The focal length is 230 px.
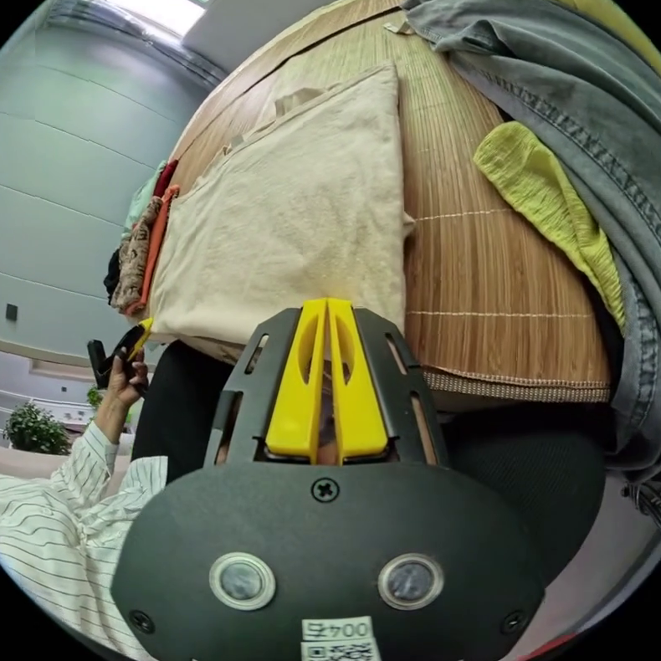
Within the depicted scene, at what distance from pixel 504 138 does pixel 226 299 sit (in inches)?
11.87

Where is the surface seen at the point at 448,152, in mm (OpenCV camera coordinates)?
(94, -138, 135)

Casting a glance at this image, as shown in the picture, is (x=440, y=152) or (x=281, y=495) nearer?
(x=281, y=495)

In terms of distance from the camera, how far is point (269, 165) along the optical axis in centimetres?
24.9

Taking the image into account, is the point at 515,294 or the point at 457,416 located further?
the point at 457,416

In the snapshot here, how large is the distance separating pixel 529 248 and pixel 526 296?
3.0 cm

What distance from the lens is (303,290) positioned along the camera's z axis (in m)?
0.183

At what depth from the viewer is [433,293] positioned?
0.135m

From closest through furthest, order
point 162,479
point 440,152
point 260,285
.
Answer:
point 440,152, point 260,285, point 162,479

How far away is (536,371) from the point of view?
95 millimetres

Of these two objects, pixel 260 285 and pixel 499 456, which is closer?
pixel 499 456

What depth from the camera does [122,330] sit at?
1.289m

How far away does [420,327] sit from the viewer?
0.138 meters

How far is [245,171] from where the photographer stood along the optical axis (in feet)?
0.940

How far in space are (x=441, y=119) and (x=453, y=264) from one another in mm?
148

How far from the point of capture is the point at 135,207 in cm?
76.6

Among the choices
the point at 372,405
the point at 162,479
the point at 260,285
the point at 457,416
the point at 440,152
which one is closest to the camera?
the point at 372,405

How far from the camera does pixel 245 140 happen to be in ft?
1.004

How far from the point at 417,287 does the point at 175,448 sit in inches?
16.89

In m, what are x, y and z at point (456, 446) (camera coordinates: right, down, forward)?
(0.091, 0.086, 0.145)

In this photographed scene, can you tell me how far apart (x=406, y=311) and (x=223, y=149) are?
1.708 feet

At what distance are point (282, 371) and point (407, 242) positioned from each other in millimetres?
124

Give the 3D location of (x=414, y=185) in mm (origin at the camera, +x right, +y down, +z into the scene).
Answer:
(65, -110, 150)
